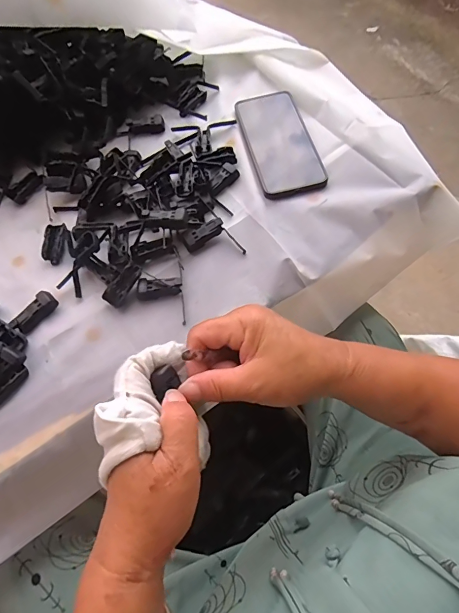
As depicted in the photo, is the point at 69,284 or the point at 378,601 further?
the point at 69,284

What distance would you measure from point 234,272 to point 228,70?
323mm

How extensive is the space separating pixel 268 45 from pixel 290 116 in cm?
15.8

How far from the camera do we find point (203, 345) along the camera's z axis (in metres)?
0.281

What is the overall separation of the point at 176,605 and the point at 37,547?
0.481 feet

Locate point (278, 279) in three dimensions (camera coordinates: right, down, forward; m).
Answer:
(0.051, -0.029, 0.412)

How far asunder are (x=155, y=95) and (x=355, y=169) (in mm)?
292

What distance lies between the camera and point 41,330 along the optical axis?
409 mm

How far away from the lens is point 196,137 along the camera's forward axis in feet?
1.652

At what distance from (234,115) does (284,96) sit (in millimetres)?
73

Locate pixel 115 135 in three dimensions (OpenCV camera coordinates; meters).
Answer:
(-0.153, -0.228, 0.528)

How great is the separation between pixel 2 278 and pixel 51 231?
0.073 m

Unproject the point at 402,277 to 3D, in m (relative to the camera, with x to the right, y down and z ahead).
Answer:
(0.423, -0.072, 0.965)

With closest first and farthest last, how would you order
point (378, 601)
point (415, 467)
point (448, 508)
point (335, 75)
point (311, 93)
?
1. point (378, 601)
2. point (448, 508)
3. point (415, 467)
4. point (311, 93)
5. point (335, 75)

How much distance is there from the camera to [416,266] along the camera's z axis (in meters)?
0.990

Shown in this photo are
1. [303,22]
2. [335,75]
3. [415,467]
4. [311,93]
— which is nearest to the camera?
[415,467]

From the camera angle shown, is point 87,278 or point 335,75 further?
point 335,75

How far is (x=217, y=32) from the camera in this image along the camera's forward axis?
56.6 centimetres

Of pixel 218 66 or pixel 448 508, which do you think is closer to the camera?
pixel 448 508

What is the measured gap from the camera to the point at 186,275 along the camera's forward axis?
0.426m

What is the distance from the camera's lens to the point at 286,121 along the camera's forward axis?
508 mm

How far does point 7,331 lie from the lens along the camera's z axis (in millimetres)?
397

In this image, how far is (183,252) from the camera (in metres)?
0.437
